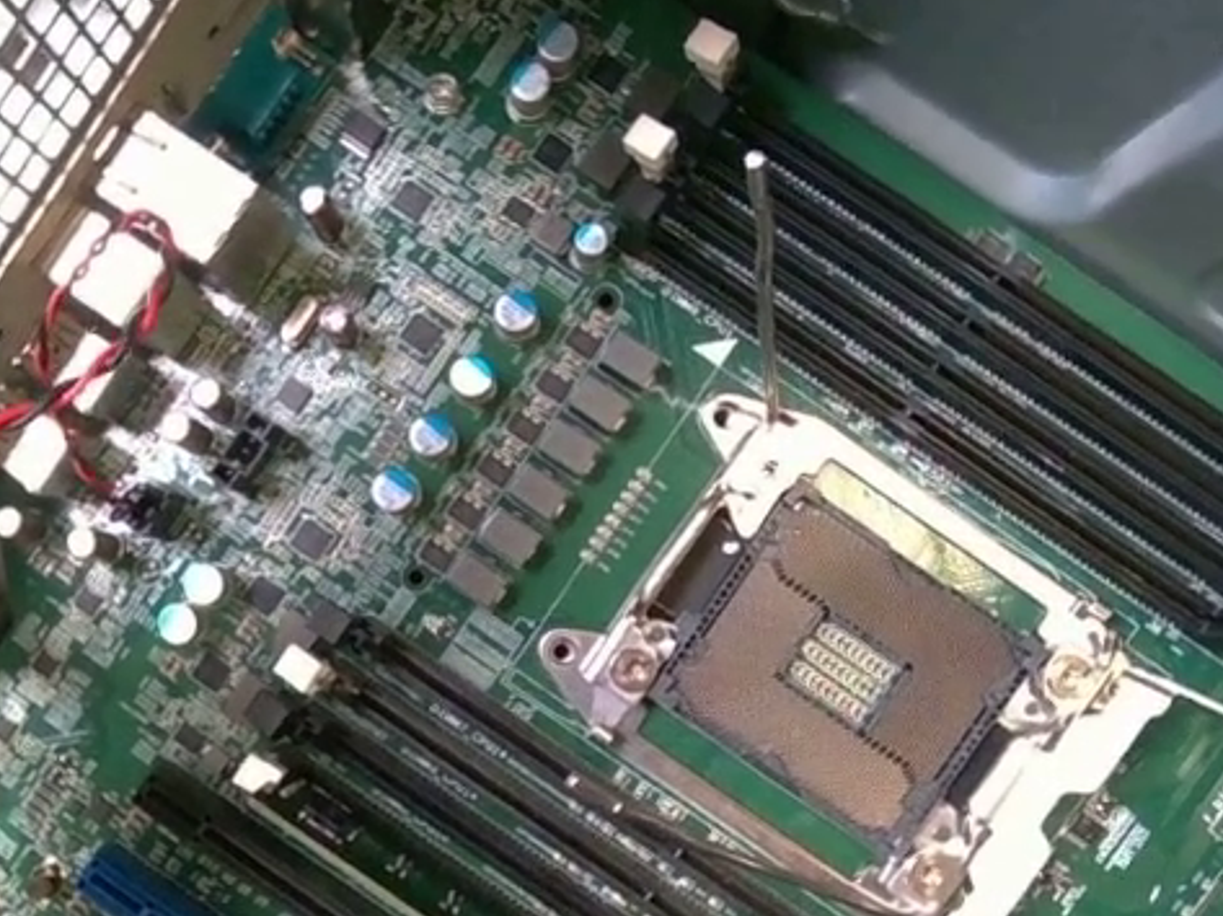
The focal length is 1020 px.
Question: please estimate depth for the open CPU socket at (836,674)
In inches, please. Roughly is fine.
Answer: Approximately 8 inches.

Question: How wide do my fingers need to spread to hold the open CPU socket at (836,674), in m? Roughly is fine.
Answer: Approximately 0.09 metres.

